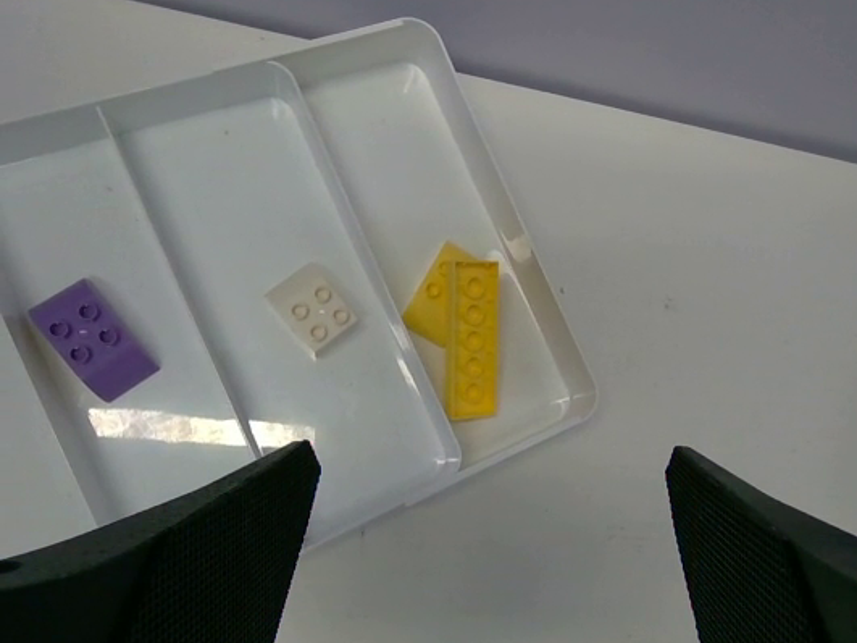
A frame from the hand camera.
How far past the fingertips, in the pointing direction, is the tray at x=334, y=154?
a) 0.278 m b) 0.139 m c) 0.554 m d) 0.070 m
a)
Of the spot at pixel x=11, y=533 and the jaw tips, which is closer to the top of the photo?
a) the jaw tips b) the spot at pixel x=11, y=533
a)
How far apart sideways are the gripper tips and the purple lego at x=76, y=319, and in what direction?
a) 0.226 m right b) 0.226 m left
b)
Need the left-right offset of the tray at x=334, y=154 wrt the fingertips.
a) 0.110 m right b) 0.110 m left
b)
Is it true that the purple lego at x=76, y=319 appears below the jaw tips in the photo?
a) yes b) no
b)
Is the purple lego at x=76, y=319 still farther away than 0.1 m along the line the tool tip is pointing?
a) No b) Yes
b)
